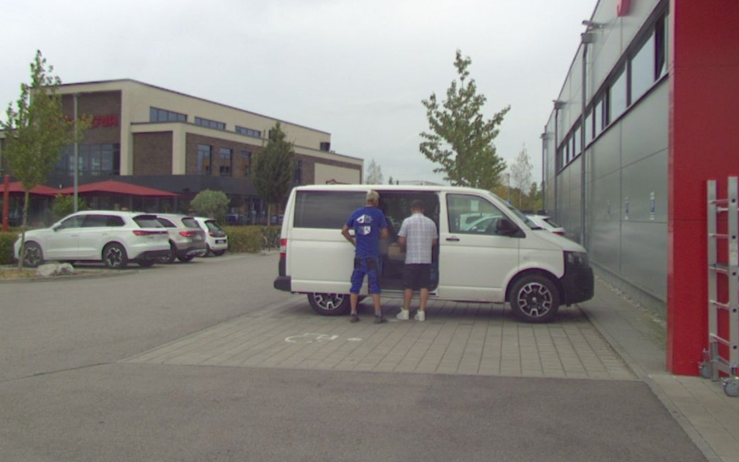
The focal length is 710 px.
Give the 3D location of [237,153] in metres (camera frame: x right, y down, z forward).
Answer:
(-8.66, -4.96, 46.02)

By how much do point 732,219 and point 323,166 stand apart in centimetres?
5324

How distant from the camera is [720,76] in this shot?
6397 mm

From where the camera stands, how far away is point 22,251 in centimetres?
1858

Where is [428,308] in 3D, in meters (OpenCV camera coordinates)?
(0.86, 1.09, 10.57)

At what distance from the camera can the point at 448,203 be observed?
12.0 meters

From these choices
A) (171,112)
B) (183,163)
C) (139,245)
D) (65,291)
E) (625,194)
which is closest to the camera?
(625,194)

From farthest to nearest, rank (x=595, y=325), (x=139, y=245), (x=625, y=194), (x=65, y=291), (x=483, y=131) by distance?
(x=139, y=245) → (x=483, y=131) → (x=65, y=291) → (x=625, y=194) → (x=595, y=325)

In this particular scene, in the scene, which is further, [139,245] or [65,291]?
[139,245]

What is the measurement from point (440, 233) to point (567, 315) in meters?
2.37

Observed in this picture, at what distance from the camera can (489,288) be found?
1030 cm

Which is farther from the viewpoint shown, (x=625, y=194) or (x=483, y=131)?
(x=483, y=131)

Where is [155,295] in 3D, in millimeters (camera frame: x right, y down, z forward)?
(-4239, 1224, 13907)

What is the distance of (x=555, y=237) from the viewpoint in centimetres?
1024

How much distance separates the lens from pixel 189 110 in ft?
154

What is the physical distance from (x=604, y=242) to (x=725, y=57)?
36.2 feet

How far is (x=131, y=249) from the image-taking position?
66.7ft

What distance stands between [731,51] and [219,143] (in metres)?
39.9

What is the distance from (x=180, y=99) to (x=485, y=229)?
39178mm

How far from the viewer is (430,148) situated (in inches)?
715

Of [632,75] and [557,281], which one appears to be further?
[632,75]

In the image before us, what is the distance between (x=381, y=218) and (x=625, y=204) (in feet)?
19.4

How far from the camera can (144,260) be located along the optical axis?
20787 millimetres
